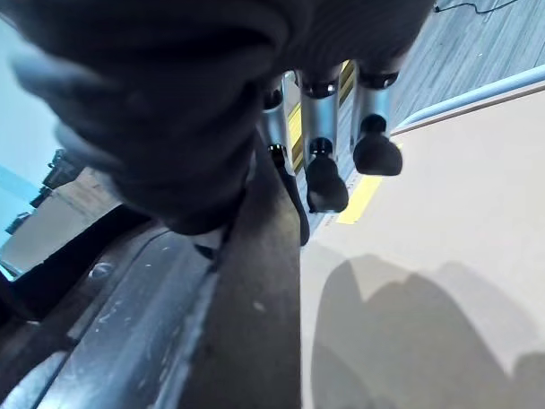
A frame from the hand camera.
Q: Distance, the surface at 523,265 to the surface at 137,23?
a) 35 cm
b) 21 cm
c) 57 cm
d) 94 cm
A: b
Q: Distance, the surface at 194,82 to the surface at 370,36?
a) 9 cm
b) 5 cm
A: b
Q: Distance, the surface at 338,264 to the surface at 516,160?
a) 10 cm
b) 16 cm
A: b
